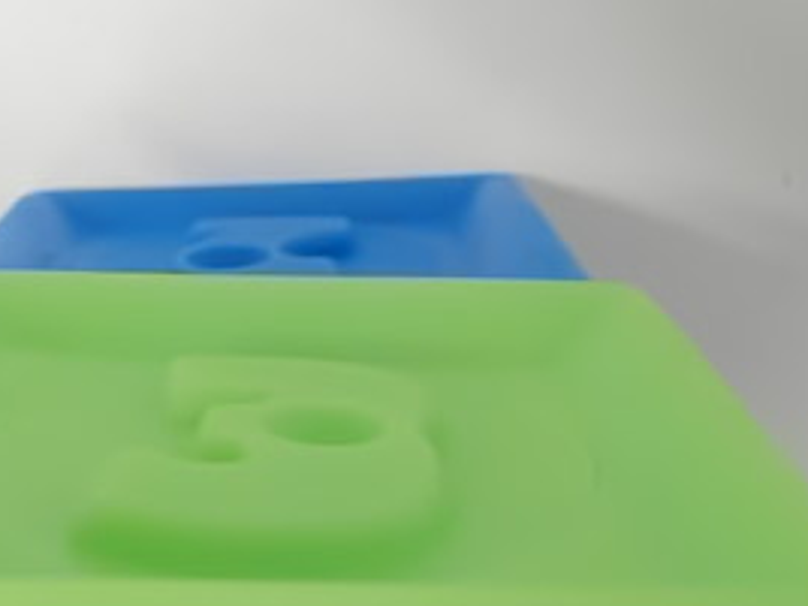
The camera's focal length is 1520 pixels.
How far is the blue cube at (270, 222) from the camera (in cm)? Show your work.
Actual span ≈ 5.5 cm
Edges: (5, 218), (550, 228)
Span in the image = √((550 - 5)² + (228 - 218)²) = 545 px
Distance = focal length · actual span / span in the image = 1520 · 5.5 / 545 = 15.3 cm
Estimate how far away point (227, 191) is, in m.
0.163
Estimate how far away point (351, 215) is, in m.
0.159
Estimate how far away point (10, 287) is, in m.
0.106
